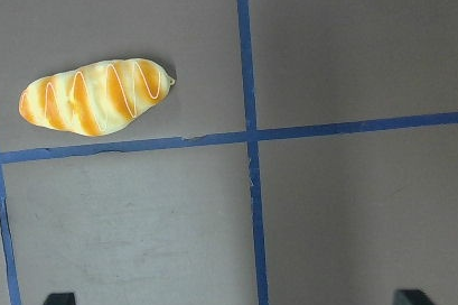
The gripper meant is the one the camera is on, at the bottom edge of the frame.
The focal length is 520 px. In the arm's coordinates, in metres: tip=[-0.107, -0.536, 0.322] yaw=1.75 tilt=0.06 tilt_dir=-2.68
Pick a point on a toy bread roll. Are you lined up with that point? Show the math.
Toy bread roll: pixel (94, 99)
Spot straight below the gripper: (224, 165)
Offset right in the picture ≈ -0.109 m
Offset up in the picture ≈ 0.062 m
Picture right, in the arm's axes = (cos(yaw), sin(yaw)) = (cos(1.75), sin(1.75)) = (-0.178, 0.984)
Picture up, in the arm's axes = (-sin(yaw), cos(yaw)) = (-0.984, -0.178)
Move = offset right * picture right + offset up * picture up = -0.109 * (-0.178, 0.984) + 0.062 * (-0.984, -0.178) = (-0.042, -0.118) m
New position = tip + move = (-0.107, -0.536) + (-0.042, -0.118) = (-0.149, -0.654) m
Distance to move = sqrt((-0.042)^2 + (-0.118)^2) = 0.125 m
Lined up (within 0.02 m)? 0.125 >= 0.02, so no
